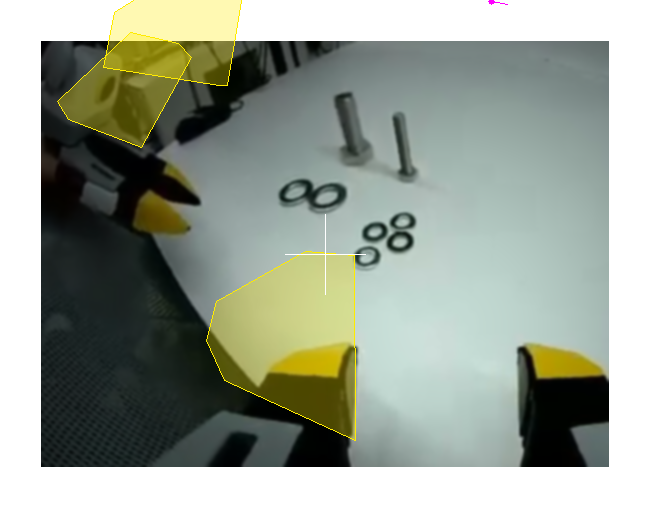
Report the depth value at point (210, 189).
~0.373 m
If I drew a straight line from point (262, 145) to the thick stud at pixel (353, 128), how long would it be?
~0.161 m
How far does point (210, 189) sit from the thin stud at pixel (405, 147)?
~0.238 m
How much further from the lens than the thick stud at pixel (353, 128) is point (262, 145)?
~0.115 m
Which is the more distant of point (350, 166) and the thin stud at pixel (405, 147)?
Point (350, 166)
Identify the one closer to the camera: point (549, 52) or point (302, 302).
Point (302, 302)
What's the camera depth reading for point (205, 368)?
~0.209 m
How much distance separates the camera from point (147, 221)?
~0.238 m
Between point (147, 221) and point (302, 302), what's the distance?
~0.142 m
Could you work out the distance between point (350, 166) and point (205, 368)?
~0.224 m
